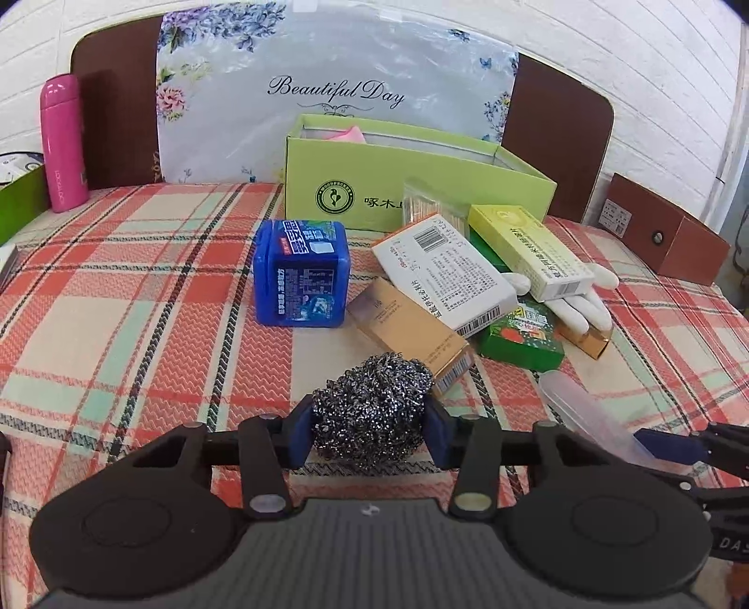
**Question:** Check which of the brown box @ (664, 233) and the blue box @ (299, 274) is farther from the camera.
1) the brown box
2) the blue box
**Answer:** 1

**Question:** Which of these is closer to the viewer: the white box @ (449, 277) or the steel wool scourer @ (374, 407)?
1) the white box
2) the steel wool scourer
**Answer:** 2

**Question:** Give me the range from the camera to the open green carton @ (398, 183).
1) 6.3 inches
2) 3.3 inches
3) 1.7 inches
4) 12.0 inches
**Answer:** 4

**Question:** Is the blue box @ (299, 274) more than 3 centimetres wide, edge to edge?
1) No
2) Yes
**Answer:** 2

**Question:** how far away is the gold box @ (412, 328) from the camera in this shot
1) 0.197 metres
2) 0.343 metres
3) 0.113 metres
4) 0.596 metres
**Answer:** 1

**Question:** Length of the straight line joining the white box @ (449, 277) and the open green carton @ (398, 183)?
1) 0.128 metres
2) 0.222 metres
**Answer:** 1

